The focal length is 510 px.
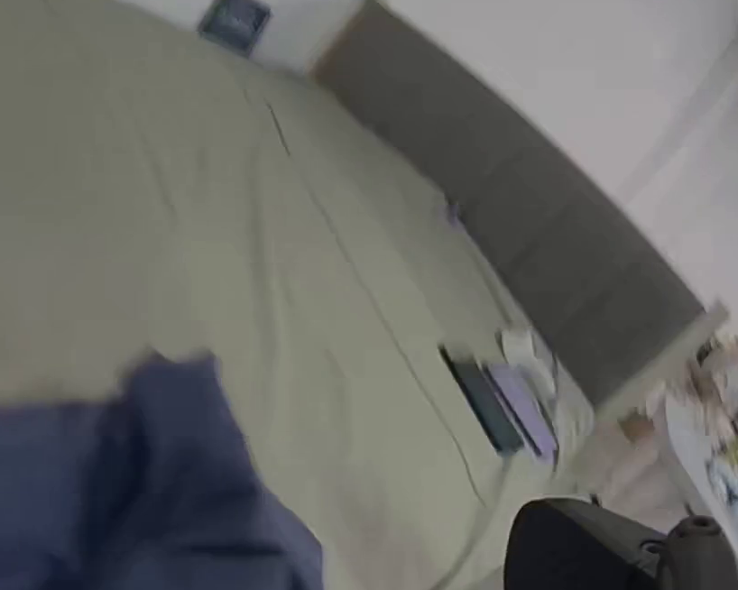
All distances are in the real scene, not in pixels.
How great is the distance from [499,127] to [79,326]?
104.1 cm

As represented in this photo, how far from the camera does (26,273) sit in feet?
0.980

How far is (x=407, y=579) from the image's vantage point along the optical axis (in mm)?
389

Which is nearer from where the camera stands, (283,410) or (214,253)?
(283,410)

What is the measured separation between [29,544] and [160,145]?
52.6 cm

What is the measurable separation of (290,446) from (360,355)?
0.654ft

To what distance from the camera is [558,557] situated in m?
0.080

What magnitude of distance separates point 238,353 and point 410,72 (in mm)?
1053

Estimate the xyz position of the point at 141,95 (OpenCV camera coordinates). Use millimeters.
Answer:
(-327, -298, 665)

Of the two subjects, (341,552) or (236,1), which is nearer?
(341,552)

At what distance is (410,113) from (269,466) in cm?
106.5

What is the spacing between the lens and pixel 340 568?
0.344m

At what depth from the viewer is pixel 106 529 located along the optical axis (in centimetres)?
21.5

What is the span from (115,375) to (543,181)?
991 mm

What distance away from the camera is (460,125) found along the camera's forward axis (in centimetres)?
117.2

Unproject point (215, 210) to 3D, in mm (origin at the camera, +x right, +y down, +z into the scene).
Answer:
(-178, -99, 574)

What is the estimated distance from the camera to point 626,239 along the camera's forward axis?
986mm

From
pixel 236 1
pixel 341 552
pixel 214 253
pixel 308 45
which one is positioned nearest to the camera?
pixel 341 552

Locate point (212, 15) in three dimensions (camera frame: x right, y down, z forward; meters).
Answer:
(-0.367, -0.707, 1.120)

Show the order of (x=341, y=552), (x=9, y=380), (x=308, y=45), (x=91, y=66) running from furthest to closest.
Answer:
(x=308, y=45), (x=91, y=66), (x=341, y=552), (x=9, y=380)

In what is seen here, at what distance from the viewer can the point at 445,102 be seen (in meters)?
1.192

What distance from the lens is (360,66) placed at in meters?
1.318

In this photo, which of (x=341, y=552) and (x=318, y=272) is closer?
(x=341, y=552)
